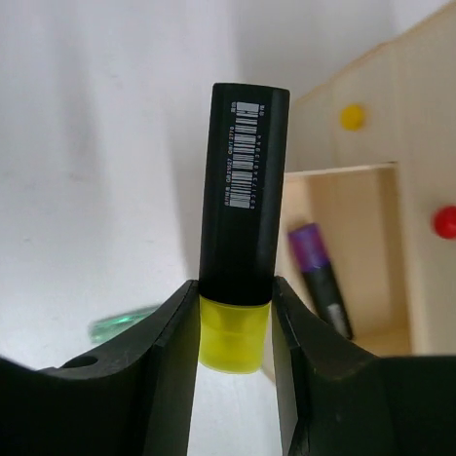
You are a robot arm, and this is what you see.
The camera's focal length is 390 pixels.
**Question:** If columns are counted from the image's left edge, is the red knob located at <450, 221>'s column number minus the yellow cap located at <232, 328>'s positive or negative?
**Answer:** positive

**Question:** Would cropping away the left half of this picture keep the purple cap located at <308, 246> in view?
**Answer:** yes

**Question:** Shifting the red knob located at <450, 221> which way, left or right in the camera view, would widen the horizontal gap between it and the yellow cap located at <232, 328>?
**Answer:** right

